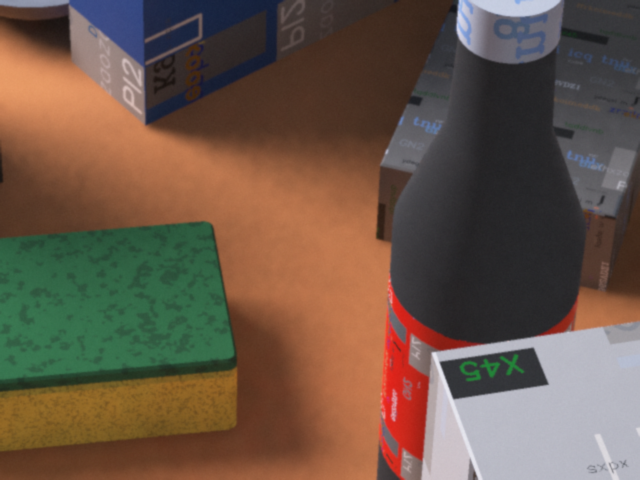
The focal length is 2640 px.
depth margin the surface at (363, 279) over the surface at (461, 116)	22.1 cm
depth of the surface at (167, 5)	102.5 cm
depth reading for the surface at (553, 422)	71.9 cm
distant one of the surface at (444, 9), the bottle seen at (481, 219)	The surface at (444, 9)
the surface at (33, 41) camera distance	109.5 cm
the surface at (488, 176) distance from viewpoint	78.2 cm
